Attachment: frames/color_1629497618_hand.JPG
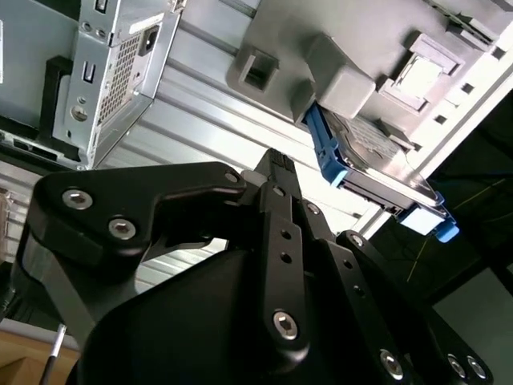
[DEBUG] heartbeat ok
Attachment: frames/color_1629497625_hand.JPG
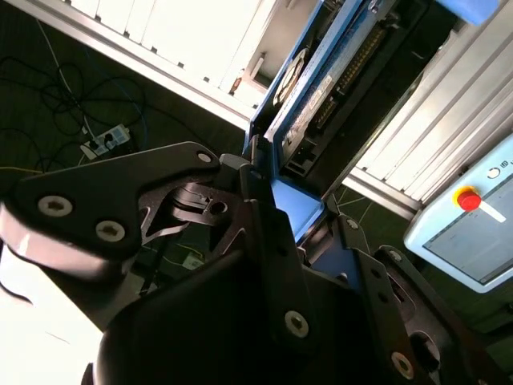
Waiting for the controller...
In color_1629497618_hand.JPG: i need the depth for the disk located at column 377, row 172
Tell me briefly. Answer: Maybe 23.0 cm.
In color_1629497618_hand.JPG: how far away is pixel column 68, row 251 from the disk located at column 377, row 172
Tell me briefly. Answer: Somewhere around 20.8 cm.
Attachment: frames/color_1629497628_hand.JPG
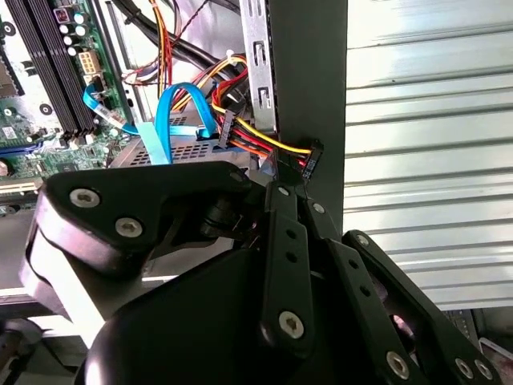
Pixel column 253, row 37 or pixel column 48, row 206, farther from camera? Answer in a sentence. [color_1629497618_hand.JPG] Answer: The more distant is pixel column 253, row 37.
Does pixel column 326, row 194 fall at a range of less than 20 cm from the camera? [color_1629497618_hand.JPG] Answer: No
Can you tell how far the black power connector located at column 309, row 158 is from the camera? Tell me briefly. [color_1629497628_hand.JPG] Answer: 16.4 cm or so.
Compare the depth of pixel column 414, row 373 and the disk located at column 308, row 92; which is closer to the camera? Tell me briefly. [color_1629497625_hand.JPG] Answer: Pixel column 414, row 373.
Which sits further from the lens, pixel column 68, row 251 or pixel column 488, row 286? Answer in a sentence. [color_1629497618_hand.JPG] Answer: It's pixel column 488, row 286.
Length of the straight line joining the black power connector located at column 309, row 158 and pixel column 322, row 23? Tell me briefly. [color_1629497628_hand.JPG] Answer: approx 6.3 cm
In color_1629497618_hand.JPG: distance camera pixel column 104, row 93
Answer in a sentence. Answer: It's about 18.0 cm away.
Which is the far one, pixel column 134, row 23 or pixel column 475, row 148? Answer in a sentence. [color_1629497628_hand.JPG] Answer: Pixel column 475, row 148 lies farther out.
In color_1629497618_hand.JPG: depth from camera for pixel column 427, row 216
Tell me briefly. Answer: 23.9 cm or so.
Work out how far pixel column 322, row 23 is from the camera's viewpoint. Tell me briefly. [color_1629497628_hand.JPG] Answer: 14.4 cm or so.
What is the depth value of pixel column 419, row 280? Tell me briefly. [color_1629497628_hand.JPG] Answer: About 47.7 cm.
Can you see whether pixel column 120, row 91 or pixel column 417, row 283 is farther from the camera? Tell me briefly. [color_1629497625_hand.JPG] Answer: Probably pixel column 120, row 91.
